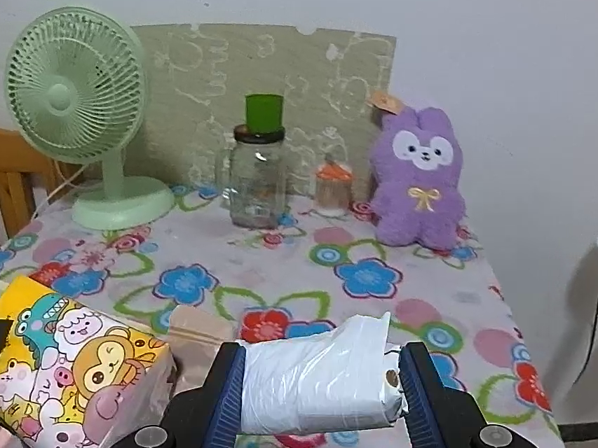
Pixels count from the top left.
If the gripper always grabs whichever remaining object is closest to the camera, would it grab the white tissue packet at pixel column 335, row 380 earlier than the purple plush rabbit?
yes
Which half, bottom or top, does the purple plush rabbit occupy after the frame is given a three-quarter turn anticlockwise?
bottom
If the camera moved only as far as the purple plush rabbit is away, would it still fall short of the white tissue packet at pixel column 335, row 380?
no
